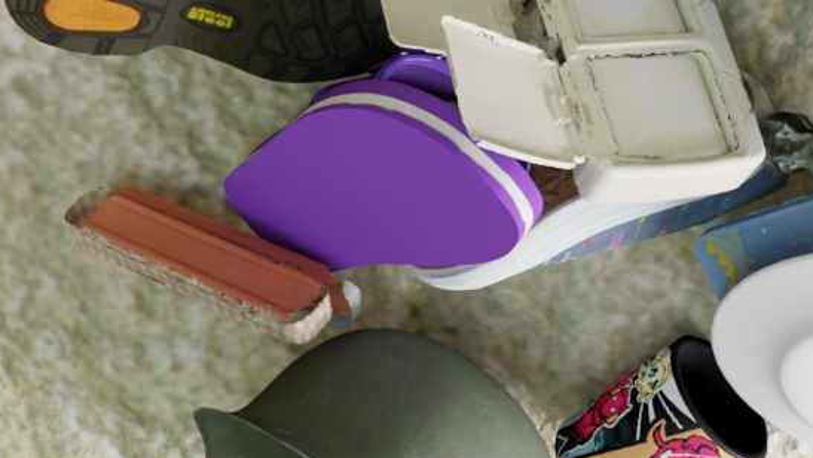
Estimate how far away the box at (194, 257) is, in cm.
79.8
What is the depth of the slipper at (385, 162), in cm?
73.8
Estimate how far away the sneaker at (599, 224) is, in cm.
77.0
